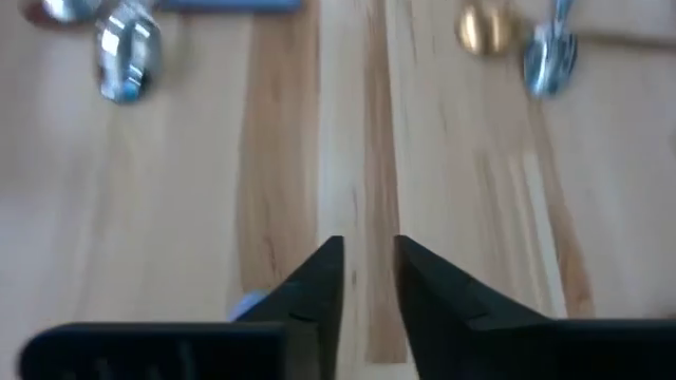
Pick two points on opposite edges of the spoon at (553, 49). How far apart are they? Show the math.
Actual size ≈ 3.2 cm
Edge pixels: (525, 49), (576, 49)
Apparent size = 576 - 525 = 51 px
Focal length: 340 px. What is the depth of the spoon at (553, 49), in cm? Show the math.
Depth = focal length × actual size / apparent size = 340 × 3.2 / 51 = 21.3 cm
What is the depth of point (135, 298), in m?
0.162
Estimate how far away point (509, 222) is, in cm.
19.0
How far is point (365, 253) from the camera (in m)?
0.178
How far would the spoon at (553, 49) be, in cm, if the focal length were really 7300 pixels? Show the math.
Depth = focal length × actual size / apparent size = 7300 × 3.2 / 51 = 458.0 cm
